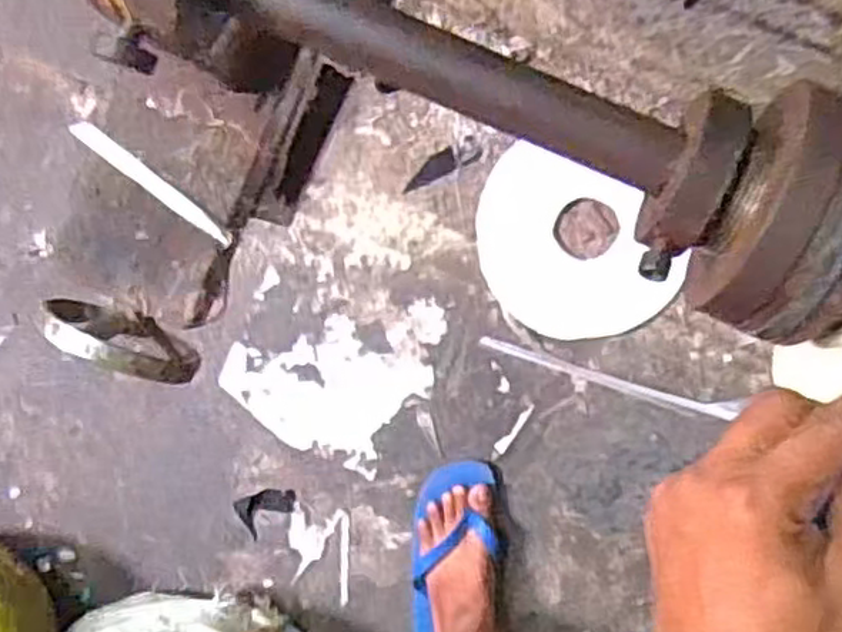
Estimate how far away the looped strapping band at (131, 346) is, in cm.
54.6
